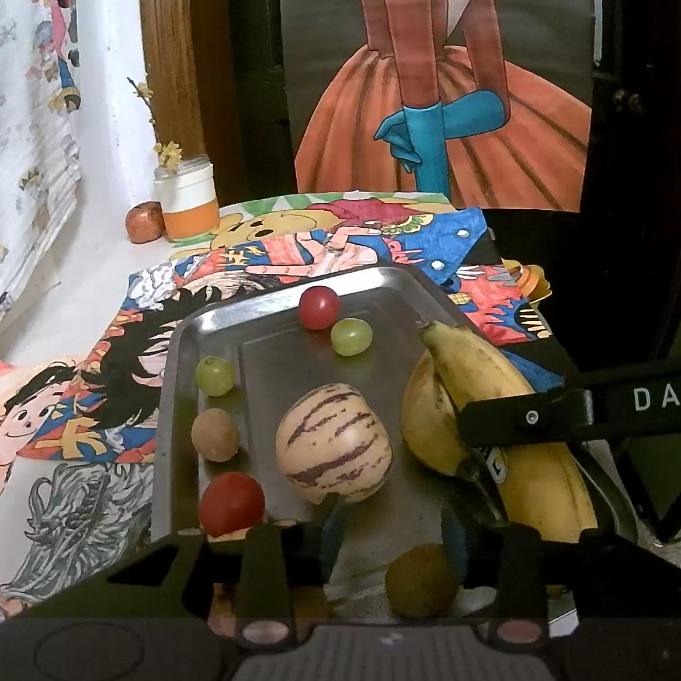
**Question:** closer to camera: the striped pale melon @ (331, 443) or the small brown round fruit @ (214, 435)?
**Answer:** That would be the striped pale melon.

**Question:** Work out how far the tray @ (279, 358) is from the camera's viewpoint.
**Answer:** It's about 28.4cm away.

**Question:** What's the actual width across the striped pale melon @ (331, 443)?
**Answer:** It's about 4.5cm across.

